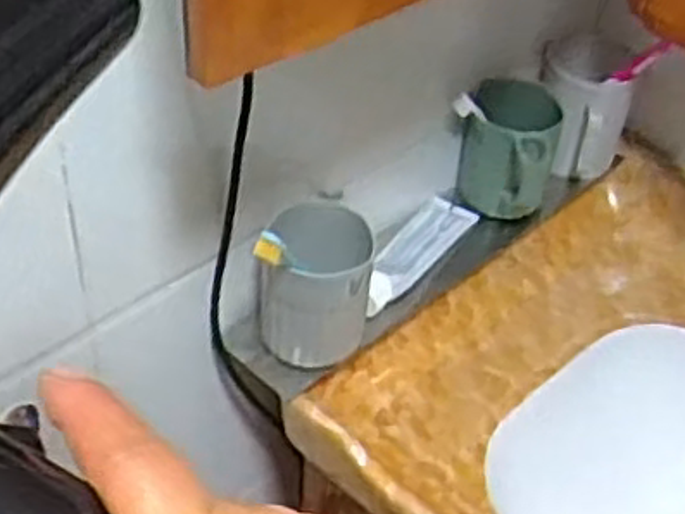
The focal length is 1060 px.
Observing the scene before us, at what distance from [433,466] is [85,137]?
0.384 m

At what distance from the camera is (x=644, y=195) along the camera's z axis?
1.088 m

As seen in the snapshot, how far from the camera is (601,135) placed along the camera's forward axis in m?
1.028

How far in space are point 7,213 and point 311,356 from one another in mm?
261

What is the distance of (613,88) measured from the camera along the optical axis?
3.296 ft

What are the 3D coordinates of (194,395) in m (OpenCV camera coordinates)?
(-0.120, 0.113, 0.869)

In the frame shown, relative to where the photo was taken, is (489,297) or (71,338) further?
(489,297)

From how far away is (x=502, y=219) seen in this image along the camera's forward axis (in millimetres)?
996

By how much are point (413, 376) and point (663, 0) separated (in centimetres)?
42.0

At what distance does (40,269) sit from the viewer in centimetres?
70.3

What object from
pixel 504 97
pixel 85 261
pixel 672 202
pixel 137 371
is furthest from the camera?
pixel 672 202

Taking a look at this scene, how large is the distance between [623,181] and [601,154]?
0.064 m

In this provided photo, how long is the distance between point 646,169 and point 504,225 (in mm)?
188

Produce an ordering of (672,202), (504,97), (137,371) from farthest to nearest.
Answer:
(672,202) > (504,97) > (137,371)

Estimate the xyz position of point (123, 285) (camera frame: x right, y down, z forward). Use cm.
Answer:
(-15.4, 2.0, 75.7)

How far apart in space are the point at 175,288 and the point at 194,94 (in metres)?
0.158

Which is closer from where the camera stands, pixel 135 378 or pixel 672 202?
pixel 135 378

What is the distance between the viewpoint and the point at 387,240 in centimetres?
94.8

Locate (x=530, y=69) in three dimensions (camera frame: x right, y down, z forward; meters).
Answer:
(0.186, -0.186, 1.040)

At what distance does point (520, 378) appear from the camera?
0.941 m

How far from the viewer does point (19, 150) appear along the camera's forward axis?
28.0 cm

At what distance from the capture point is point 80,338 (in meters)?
0.751
